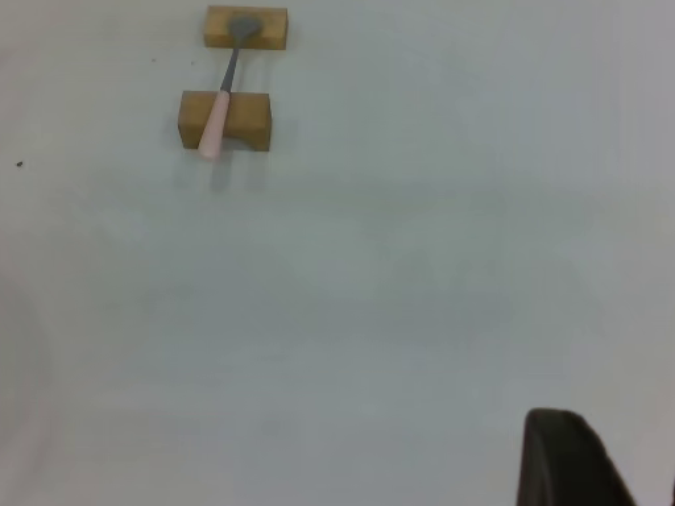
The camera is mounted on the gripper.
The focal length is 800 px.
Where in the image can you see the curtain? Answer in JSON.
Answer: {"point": null}
Does the surface at <564, 224> lie beyond 10 inches of the camera? Answer in JSON.
Answer: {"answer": true}
Locate the spoon with one point. Answer in JSON.
Answer: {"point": [220, 106]}
